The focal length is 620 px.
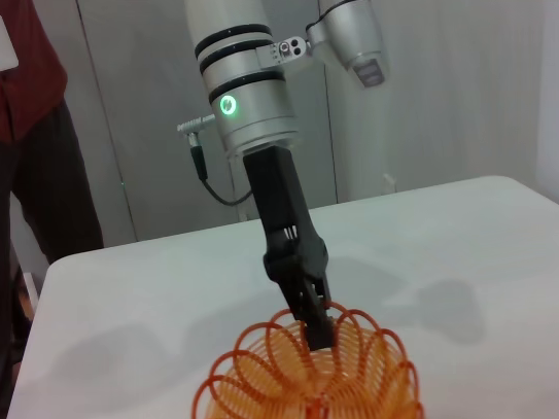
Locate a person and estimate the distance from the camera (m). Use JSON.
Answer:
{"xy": [4, 165], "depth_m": 1.170}

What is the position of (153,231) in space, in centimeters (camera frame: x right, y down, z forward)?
(-41.1, 7.1, 205.1)

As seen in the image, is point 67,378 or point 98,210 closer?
point 67,378

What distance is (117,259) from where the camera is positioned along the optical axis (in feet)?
2.400

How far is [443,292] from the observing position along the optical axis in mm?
605

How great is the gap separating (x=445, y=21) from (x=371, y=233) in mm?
591

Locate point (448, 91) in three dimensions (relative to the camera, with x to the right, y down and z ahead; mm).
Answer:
(324, -227, 1194)

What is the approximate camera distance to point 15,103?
1.151m

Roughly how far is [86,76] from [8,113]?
0.694 m

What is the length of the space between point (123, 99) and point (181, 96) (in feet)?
0.557

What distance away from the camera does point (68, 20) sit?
173.8 centimetres

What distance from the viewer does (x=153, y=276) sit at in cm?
68.7

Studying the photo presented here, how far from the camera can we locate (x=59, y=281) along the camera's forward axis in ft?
2.286

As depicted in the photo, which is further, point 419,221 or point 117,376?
point 419,221

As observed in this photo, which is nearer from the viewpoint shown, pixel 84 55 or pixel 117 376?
pixel 117 376

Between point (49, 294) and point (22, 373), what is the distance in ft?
0.435

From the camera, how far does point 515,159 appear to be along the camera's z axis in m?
1.005

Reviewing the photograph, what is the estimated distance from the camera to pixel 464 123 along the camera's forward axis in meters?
1.154
